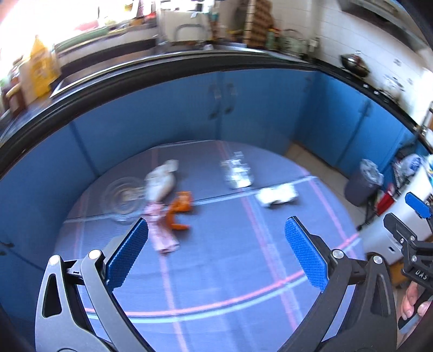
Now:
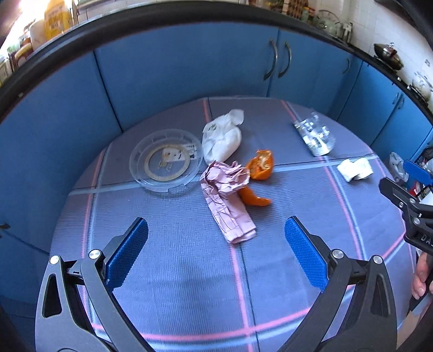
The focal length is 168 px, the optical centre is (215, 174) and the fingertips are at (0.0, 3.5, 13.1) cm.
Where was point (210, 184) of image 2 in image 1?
[148, 216]
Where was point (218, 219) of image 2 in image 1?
[153, 238]
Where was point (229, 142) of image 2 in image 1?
[163, 186]
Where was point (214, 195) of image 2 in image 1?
[151, 223]
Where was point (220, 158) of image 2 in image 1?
[155, 198]
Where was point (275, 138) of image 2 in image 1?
[204, 177]
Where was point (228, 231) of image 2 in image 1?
[159, 245]
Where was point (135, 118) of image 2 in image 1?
[105, 166]
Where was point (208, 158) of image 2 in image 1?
[147, 199]
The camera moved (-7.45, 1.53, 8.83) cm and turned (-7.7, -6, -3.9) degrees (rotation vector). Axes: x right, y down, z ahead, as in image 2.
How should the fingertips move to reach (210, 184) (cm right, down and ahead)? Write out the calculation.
In image 1: (148, 216)
Lens distortion: too large to triangulate
Depth ~ 16.1 cm
Right of the camera = (x - centre x) * depth / focal length = (210 - 215) * 16.1 / 168 = -0.5 cm
Down from the camera = (y - centre y) * depth / focal length = (184 - 174) * 16.1 / 168 = 1.0 cm
Offset = (right, down, depth) - fingertips = (-0.5, 1.0, 16.1) - (0.0, 3.5, 13.1) = (-0.5, -2.5, 3.0) cm
Would the fingertips close on that exact spot? no
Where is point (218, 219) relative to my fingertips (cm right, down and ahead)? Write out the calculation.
In image 1: (153, 238)
Lens distortion: too large to triangulate
Depth ~ 15.2 cm
Right of the camera = (x - centre x) * depth / focal length = (218 - 215) * 15.2 / 168 = 0.3 cm
Down from the camera = (y - centre y) * depth / focal length = (219 - 174) * 15.2 / 168 = 4.1 cm
Offset = (right, down, depth) - fingertips = (0.3, 4.1, 15.2) - (0.0, 3.5, 13.1) = (0.3, 0.6, 2.1) cm
Would the fingertips close on that exact spot? no
